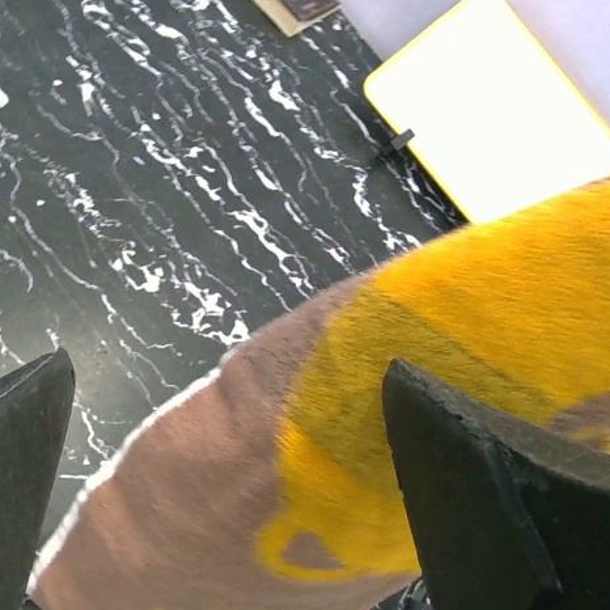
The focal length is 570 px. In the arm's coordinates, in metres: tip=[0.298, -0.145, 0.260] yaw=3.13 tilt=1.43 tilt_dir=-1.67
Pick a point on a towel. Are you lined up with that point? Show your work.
Towel: pixel (598, 309)
Going straight down, the gripper lands at: (24, 515)
Offset right in the image ≈ 0.056 m
Offset up in the image ≈ 0.002 m
Image right, in the arm's axes = (cos(yaw), sin(yaw)) = (cos(3.13), sin(3.13)) = (-1.000, 0.012)
Image up, in the arm's axes = (-sin(yaw), cos(yaw)) = (-0.012, -1.000)
Move = offset right × image right + offset up × image up = 0.056 × (-1.000, 0.012) + 0.002 × (-0.012, -1.000) = (-0.056, -0.001) m
New position = tip + move = (0.298, -0.145) + (-0.056, -0.001) = (0.242, -0.146) m
Distance to move = √((-0.056)² + (-0.001)²) = 0.056 m
Lined up (within 0.02 m)? 0.056 ≥ 0.02, so no
